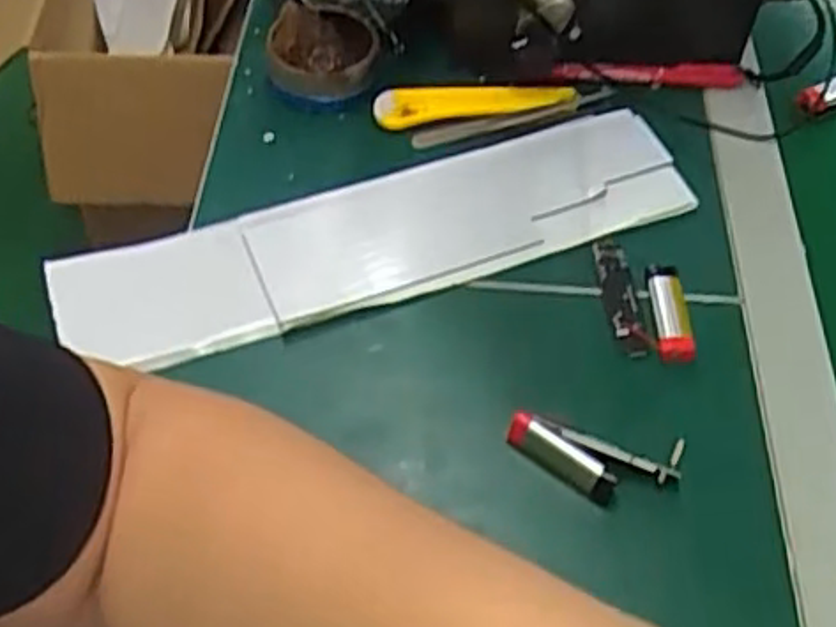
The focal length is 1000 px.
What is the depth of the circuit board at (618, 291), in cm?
51.7
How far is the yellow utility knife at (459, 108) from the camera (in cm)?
59.6
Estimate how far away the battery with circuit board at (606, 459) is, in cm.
45.0
